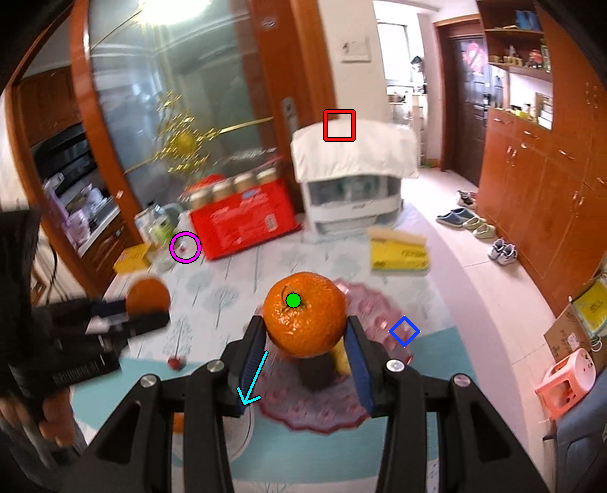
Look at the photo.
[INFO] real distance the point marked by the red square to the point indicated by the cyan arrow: 54.2 cm
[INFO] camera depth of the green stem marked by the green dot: 10.5 cm
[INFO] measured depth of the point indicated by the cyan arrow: 7.1 cm
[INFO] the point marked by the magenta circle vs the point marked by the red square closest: the point marked by the red square
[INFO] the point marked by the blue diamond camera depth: 32.3 cm
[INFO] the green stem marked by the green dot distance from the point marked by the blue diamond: 28.5 cm
